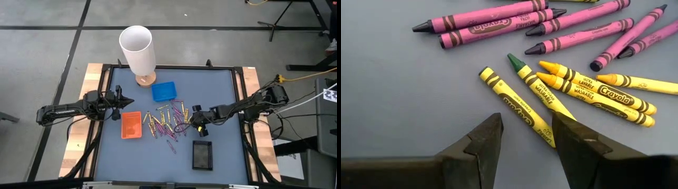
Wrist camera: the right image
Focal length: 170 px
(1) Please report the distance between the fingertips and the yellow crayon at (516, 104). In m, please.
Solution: 0.013 metres
